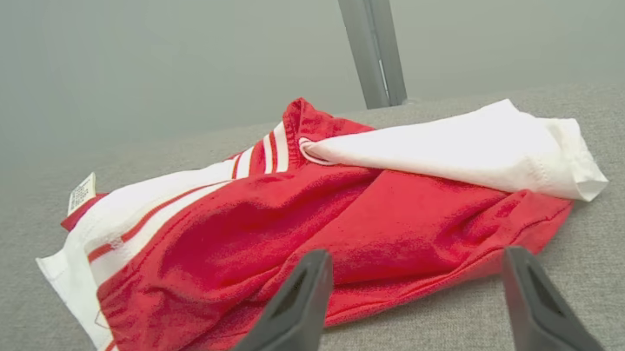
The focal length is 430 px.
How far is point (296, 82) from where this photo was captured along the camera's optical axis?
762mm

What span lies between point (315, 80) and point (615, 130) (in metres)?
0.54

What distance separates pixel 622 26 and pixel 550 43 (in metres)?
0.10

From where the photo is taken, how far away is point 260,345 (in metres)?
0.08

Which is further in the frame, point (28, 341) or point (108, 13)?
point (108, 13)

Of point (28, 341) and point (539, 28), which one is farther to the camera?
point (539, 28)

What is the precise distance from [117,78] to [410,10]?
0.53 m

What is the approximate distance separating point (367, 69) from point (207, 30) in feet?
0.85

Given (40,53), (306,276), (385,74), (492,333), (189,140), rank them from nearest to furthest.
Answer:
(306,276)
(492,333)
(189,140)
(385,74)
(40,53)

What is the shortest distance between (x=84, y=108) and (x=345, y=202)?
0.83m

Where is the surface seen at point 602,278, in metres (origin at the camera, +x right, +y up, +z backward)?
(0.128, -0.045, -0.167)

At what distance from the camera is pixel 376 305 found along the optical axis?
0.18 m

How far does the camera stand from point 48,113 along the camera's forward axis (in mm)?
953

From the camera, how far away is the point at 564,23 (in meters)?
0.59

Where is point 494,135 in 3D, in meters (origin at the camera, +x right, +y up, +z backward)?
(0.094, 0.022, -0.215)

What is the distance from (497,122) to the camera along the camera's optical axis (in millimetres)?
222

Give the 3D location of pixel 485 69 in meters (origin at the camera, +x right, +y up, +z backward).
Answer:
(0.272, 0.170, -0.664)

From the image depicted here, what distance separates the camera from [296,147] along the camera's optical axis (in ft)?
0.90

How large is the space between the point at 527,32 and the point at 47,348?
0.66 metres

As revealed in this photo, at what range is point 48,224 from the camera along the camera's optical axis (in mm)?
384

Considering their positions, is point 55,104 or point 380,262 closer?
point 380,262

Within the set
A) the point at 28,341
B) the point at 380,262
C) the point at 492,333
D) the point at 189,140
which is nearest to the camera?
the point at 492,333

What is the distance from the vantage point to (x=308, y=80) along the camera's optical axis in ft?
2.47
